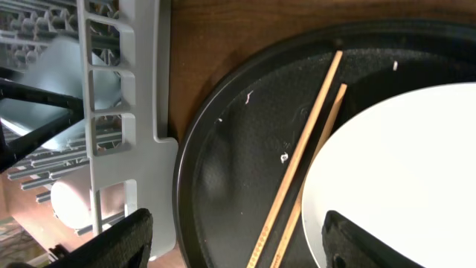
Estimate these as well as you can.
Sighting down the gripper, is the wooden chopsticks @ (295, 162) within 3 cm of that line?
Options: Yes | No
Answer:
No
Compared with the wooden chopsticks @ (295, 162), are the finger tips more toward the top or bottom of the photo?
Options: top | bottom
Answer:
bottom
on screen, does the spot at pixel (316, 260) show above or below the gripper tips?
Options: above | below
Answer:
below
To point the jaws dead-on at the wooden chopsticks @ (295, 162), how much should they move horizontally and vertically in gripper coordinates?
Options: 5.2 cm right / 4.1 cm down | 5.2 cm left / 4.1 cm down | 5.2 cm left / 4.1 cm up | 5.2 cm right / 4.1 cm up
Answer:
5.2 cm right / 4.1 cm down
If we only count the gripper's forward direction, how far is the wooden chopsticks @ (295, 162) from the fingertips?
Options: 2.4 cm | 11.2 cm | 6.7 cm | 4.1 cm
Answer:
11.2 cm
